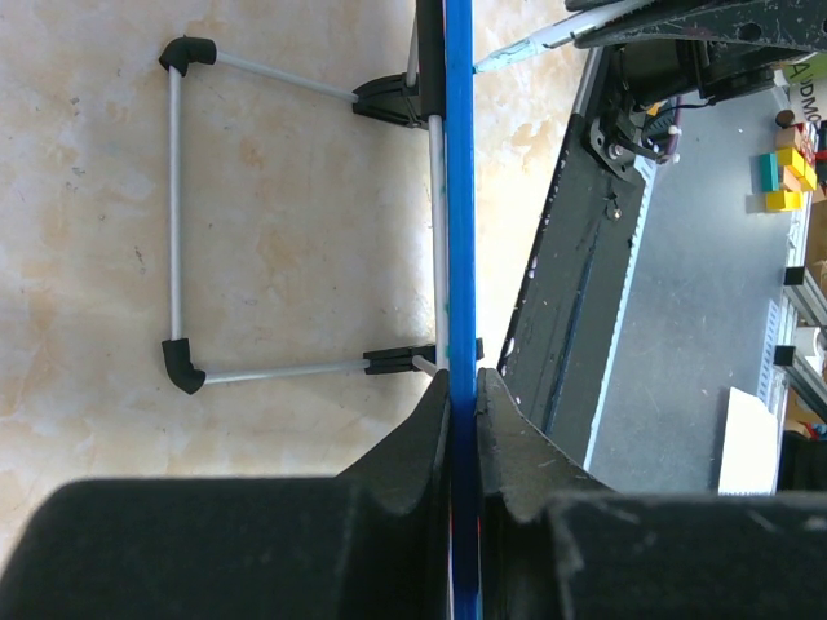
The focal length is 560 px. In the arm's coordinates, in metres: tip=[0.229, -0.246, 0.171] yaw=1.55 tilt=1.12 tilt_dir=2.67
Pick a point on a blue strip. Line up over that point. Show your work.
Blue strip: pixel (459, 293)
Going straight down, the gripper lands at: (244, 369)
Offset right in the picture ≈ -0.022 m (measured in the arm's xy plane; from this camera angle, the point appears right of the landing spot)
Offset up in the picture ≈ 0.021 m
Picture right, in the arm's axes = (cos(yaw), sin(yaw)) = (cos(1.55), sin(1.55)) = (0.021, 1.000)
Picture up, in the arm's axes = (-sin(yaw), cos(yaw)) = (-1.000, 0.021)
Move = offset right · picture right + offset up · picture up = -0.022 · (0.021, 1.000) + 0.021 · (-1.000, 0.021) = (-0.021, -0.022) m
New position = tip + move = (0.229, -0.246) + (-0.021, -0.022) = (0.208, -0.268) m
Distance to move = √((-0.021)² + (-0.022)²) = 0.030 m
Lined up before moving (within 0.02 m)? 0.030 ≥ 0.02, so no
